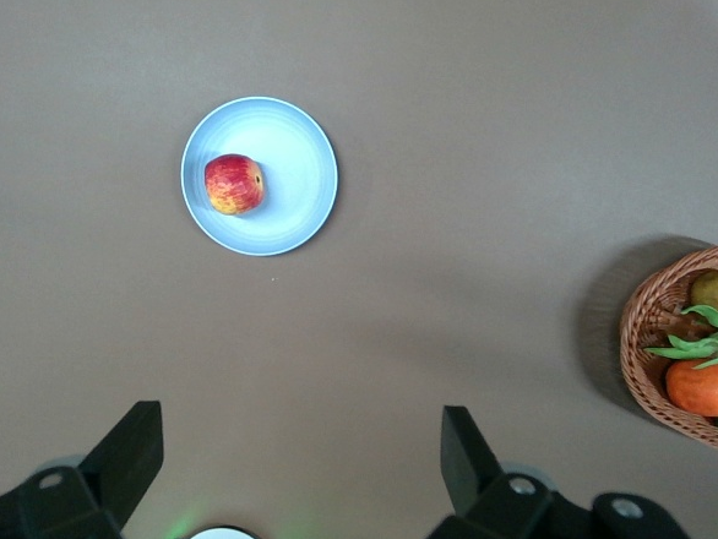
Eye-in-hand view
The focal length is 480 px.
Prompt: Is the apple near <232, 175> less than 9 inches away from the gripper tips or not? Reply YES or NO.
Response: NO

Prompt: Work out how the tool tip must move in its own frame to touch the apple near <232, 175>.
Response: left by 4.2 inches; up by 4.7 inches; forward by 15.7 inches

